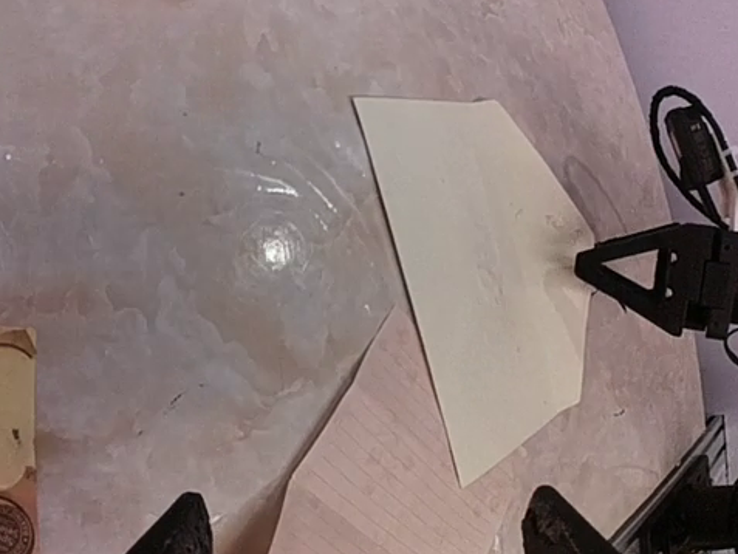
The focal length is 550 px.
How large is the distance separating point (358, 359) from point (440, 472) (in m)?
0.079

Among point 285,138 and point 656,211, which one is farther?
point 656,211

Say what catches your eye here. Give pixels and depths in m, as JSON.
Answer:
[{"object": "envelope", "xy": [475, 277], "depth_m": 0.318}, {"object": "letter", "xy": [382, 525], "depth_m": 0.247}]

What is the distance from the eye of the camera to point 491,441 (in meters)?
0.303

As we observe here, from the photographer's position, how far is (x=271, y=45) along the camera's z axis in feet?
0.838

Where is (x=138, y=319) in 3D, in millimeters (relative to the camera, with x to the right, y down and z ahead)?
(-86, 17, 193)

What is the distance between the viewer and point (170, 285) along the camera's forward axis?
0.669 feet

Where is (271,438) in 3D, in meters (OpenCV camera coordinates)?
(-0.040, 0.067, 0.219)

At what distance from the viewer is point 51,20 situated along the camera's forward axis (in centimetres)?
18.3

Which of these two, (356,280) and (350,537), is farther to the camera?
(356,280)

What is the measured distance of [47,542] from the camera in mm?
153

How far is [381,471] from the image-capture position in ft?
0.823

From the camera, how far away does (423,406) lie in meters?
0.274

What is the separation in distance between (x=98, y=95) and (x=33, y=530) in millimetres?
167

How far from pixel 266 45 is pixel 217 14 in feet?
0.099

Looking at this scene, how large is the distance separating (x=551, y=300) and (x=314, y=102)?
0.697 feet

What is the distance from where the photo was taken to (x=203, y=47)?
0.230 m

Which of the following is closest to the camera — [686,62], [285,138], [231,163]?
[231,163]
